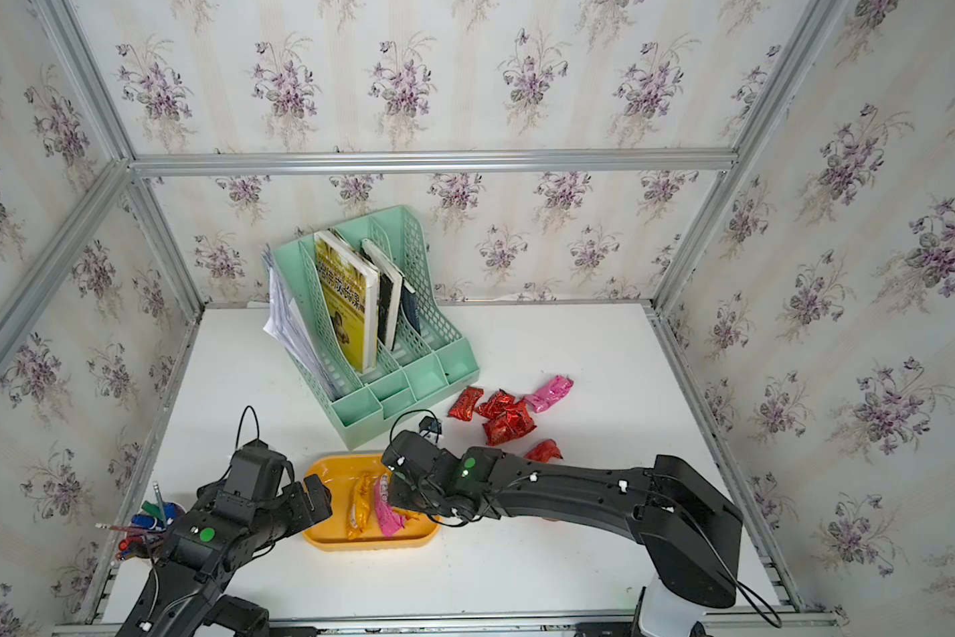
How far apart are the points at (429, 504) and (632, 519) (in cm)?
29.1
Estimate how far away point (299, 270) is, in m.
1.02
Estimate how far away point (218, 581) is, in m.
0.51
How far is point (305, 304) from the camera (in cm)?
108.3
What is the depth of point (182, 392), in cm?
107.1
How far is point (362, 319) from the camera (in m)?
0.97
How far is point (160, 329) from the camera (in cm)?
111.7
